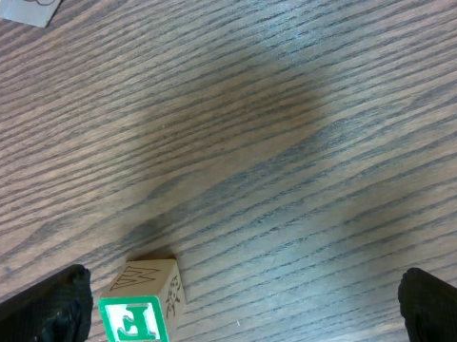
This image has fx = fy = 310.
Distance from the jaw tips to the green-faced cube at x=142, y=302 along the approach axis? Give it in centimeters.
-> 3.0 cm
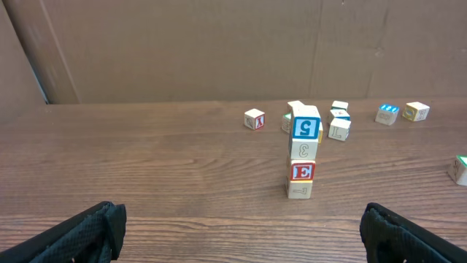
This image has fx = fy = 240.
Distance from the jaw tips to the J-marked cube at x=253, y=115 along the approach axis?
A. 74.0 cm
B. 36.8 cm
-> B
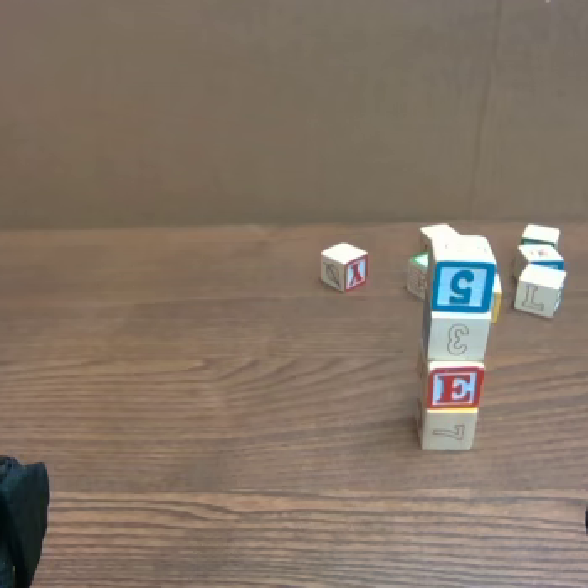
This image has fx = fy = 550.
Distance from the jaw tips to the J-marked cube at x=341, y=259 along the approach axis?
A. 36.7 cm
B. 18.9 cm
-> A
